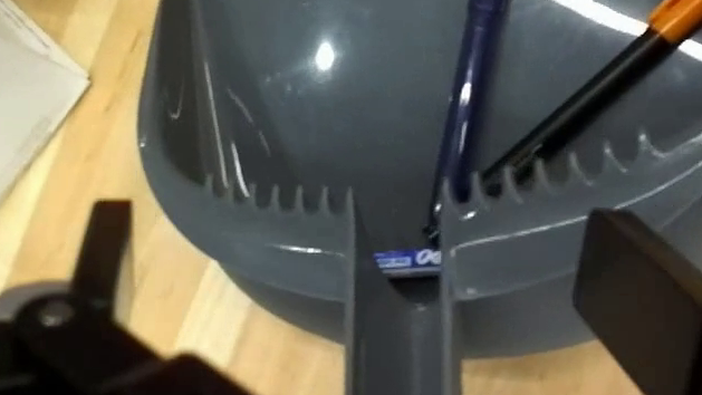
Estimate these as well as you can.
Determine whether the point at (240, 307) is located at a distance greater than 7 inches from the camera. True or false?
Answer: True
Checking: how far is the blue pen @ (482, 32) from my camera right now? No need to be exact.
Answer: 13 inches
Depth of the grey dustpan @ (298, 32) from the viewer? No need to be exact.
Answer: 14 inches
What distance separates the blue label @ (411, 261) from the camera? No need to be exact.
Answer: 12 inches
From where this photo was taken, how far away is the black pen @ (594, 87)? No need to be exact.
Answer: 12 inches
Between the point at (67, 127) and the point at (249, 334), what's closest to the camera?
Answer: The point at (249, 334)
